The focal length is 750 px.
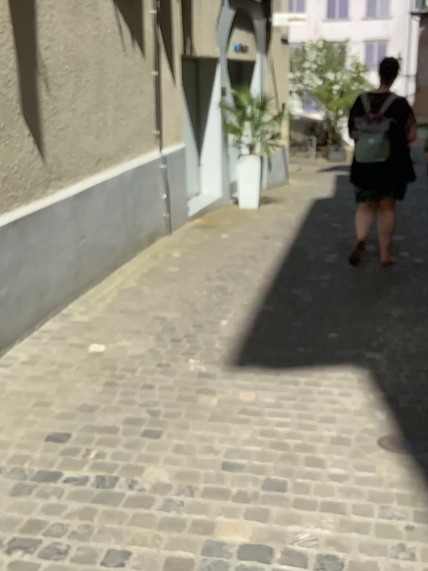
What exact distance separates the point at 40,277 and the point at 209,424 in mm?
1804

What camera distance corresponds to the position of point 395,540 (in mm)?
2276

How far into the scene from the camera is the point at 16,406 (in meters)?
3.23

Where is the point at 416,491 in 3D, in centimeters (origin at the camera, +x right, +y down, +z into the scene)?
(70, 71, 257)

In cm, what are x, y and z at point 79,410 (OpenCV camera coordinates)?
(-57, 53, 321)

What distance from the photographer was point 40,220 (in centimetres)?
452

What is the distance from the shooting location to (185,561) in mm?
2181

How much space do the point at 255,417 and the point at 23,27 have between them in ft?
8.43

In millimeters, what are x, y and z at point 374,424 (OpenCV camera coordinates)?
(670, 580, 3112)

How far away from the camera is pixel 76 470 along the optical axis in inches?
106

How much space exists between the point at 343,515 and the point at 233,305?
258 cm

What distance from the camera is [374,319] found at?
458cm

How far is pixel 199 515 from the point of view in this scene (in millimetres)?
2418

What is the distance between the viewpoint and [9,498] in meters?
2.50

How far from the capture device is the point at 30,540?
2280 millimetres
